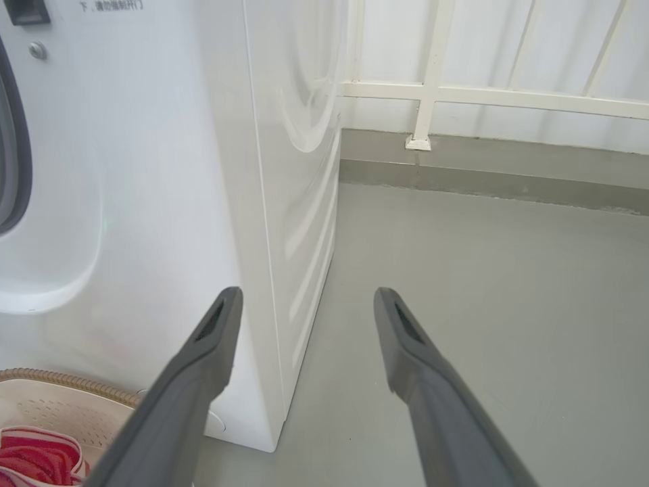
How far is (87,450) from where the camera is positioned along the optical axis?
1.230 feet

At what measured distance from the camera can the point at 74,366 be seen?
1.126ft

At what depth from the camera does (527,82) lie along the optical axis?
2.834 ft

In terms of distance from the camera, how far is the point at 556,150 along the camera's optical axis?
0.945m

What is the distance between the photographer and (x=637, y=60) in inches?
31.67

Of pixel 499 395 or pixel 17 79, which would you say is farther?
pixel 499 395

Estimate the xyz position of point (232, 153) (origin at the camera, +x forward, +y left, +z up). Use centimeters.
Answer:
(16.2, 4.6, 4.5)

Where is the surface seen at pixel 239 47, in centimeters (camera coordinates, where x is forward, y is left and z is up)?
(15.0, 4.0, 9.2)

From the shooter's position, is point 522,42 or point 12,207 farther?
point 522,42

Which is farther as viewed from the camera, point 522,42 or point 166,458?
point 522,42

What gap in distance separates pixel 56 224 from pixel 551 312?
27.33 inches

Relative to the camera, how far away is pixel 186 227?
178 mm

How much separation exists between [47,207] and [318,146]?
0.246 meters

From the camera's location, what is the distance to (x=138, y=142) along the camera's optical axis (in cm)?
14.9

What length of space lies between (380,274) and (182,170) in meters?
0.527

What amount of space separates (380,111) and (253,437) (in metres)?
0.853

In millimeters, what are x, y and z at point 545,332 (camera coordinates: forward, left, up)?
(554, -353, -142)

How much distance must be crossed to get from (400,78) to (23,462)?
0.994 meters

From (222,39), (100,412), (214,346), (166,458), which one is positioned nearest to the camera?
(166,458)

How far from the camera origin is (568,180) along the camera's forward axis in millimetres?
821

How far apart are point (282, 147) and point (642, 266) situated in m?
0.788

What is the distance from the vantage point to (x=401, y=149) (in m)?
0.930

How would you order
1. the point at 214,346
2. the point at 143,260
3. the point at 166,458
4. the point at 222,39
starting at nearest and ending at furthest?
the point at 166,458, the point at 214,346, the point at 222,39, the point at 143,260
